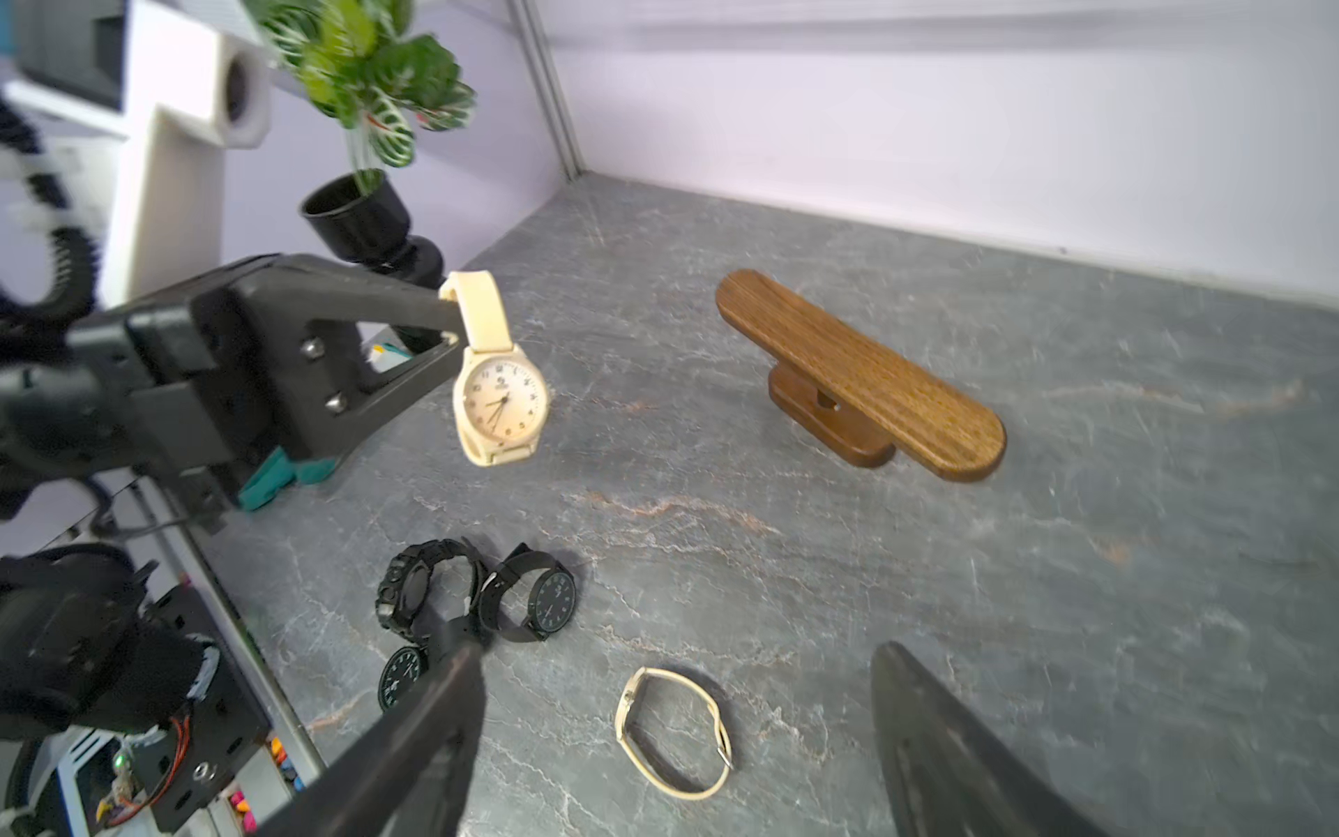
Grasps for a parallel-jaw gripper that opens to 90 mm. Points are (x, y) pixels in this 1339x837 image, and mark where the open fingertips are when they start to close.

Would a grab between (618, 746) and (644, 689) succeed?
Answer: No

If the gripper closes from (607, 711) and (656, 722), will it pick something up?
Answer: Yes

